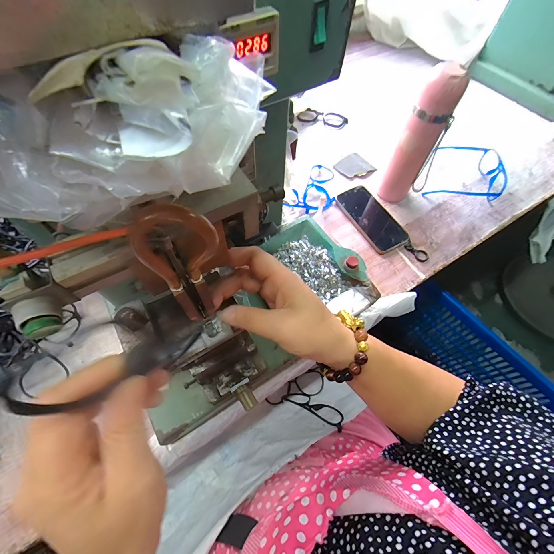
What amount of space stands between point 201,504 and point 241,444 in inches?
4.25

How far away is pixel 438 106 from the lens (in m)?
0.431

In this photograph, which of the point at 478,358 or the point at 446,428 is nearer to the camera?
the point at 446,428

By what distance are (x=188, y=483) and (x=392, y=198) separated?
0.668 metres

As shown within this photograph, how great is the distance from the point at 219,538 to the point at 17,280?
1.456 feet

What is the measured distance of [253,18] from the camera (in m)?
0.172

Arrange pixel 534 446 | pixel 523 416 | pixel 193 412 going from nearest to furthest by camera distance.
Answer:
pixel 534 446
pixel 523 416
pixel 193 412

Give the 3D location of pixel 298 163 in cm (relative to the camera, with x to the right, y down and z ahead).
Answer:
(5.3, -27.3, 67.6)

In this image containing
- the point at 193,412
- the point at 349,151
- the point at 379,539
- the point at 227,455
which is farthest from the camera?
the point at 349,151

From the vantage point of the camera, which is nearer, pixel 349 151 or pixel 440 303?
pixel 349 151

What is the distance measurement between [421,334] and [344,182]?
31.90 inches

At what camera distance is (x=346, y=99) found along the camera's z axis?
0.741 metres

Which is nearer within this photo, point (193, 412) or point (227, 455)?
point (193, 412)

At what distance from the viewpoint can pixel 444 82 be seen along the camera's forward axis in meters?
0.400

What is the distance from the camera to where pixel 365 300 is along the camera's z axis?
0.419m

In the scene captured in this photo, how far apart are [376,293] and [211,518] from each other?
436 mm

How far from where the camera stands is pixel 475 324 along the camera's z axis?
0.853 meters

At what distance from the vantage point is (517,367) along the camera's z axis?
2.629 ft

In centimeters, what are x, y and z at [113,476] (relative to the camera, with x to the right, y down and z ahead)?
(-8.4, 10.2, 14.4)

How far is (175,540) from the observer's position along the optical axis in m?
0.437

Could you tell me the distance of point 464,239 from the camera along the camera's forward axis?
0.565 metres

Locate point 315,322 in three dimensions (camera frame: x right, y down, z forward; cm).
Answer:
(3.2, 3.9, 23.8)

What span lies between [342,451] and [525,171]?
0.765 meters
